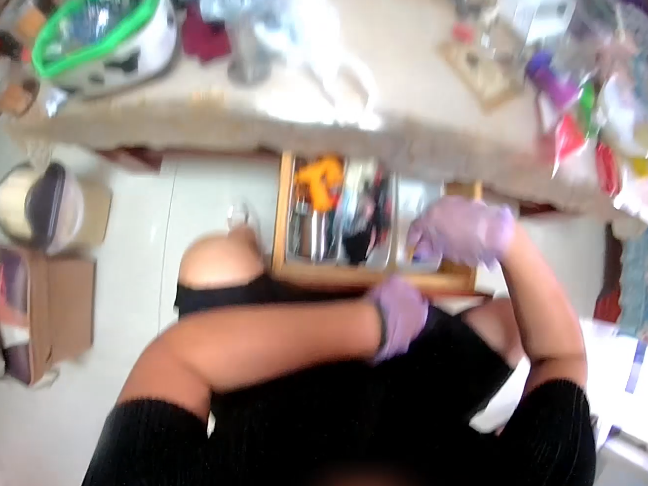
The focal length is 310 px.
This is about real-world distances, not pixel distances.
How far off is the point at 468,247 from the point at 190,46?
407 millimetres

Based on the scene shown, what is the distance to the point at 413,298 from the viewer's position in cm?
35.7

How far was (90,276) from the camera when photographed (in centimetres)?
71.9

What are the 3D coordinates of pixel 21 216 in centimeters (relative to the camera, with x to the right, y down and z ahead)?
(-65.4, -6.8, 41.3)

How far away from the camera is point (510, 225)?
280mm

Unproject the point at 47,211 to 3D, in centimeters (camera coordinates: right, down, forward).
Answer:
(-61.6, -8.0, 46.9)

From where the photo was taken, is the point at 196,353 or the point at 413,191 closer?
the point at 196,353

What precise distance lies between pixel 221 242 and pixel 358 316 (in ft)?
0.60

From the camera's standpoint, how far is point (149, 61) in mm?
255

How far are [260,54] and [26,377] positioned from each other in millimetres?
822

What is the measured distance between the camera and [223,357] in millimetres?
265

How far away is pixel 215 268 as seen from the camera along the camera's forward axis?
325mm

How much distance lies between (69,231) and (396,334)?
769mm

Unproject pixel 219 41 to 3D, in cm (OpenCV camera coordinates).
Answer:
(-12.1, -25.3, 30.2)

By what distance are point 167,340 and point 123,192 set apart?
0.72 metres

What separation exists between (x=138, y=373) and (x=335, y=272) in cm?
35.9

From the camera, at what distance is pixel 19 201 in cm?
40.3

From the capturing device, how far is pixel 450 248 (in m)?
0.33

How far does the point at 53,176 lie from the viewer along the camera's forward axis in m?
0.46
